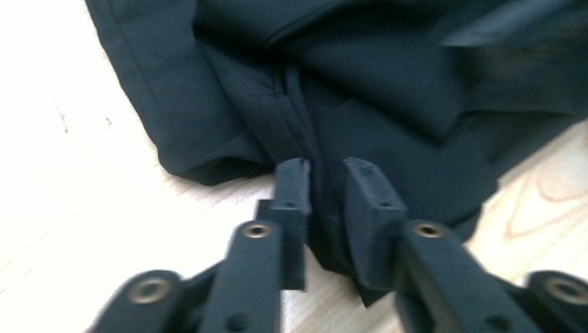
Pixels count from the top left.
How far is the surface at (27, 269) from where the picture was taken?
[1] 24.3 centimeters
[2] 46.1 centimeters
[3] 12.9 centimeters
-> [3]
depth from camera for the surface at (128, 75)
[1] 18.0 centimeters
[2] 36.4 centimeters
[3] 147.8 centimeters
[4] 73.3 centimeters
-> [1]
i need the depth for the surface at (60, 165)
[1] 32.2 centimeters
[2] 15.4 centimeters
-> [2]
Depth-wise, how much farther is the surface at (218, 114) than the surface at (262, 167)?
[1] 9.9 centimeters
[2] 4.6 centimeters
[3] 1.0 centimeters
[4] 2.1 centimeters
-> [4]
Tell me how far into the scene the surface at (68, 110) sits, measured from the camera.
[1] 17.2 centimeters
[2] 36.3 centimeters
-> [1]
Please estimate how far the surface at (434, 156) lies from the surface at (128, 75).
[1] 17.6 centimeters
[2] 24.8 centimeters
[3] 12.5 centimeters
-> [1]
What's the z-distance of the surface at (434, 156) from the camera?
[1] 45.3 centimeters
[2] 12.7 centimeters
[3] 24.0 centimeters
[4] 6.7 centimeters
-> [2]
